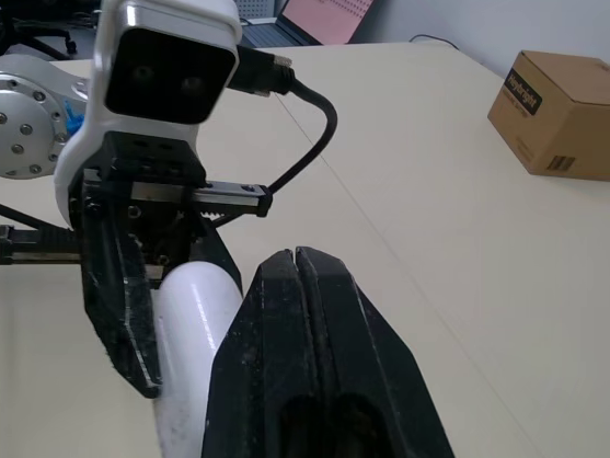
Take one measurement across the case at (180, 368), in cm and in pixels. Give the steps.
Actual size ≈ 4.5 cm
Opposite edges: (161, 447), (206, 262)
Size in pixels = √((206 - 161)² + (447 - 262)²) = 190 px
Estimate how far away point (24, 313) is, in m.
0.29
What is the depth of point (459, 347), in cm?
30.6
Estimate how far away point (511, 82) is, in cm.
52.9
